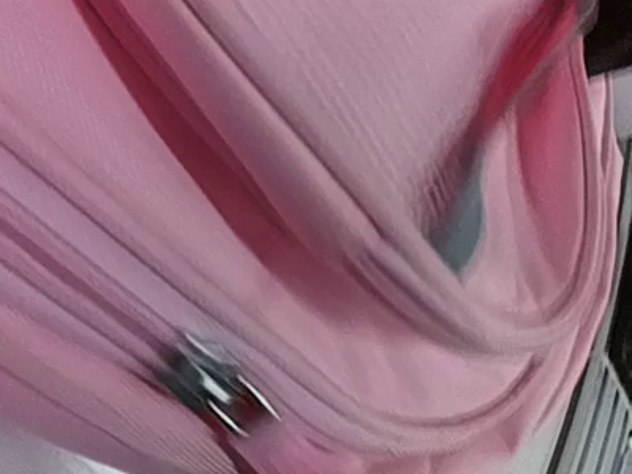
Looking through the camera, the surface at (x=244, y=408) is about 11.1 centimeters away.
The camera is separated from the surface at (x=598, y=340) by 36.4 centimeters.
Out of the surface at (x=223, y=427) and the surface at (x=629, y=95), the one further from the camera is the surface at (x=629, y=95).
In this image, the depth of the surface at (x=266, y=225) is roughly 11.0 centimeters.
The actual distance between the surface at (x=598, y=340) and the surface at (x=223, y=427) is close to 34.6 centimeters.
